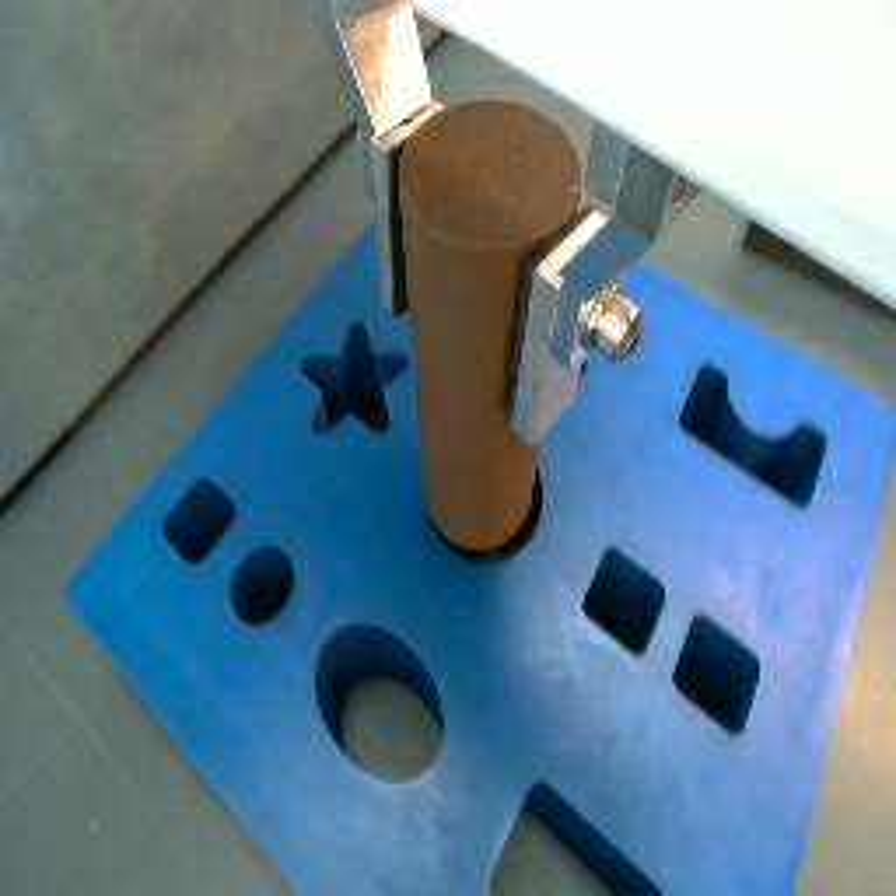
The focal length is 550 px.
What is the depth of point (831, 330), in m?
0.296
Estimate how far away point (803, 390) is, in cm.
21.9
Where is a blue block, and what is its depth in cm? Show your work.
Location: (656, 673)
Endpoints: (106, 538), (853, 624)
Span in pixels = √((853 − 106)² + (624 − 538)²) = 752 px
Physical span ≈ 26.0 cm
Distance from the camera = focal length × physical span ÷ span in pixels = 550 × 26.0 ÷ 752 = 19.0 cm
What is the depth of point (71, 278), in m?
0.276
